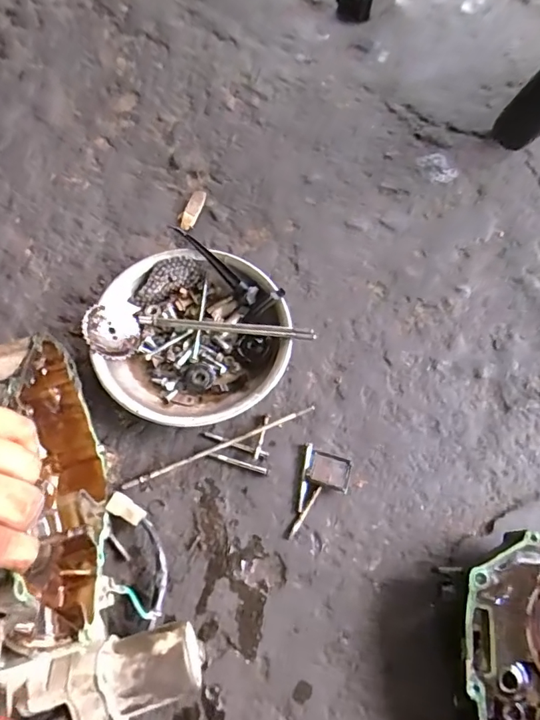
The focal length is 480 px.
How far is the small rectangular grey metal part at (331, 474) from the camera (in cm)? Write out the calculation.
Edges: (308, 465), (350, 477)
Real size ≈ 4.4 cm
Apparent size = sqrt((350 - 308)^2 + (477 - 465)^2) = 44 px
Distance from the camera = focal length * real size / apparent size = 480 * 4.4 / 44 = 48.0 cm
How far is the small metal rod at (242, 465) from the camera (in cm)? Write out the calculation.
Edges: (210, 454), (268, 472)
Real size ≈ 6.1 cm
Apparent size = sqrt((268 - 210)^2 + (472 - 454)^2) = 61 px
Distance from the camera = focal length * real size / apparent size = 480 * 6.1 / 61 = 48.0 cm
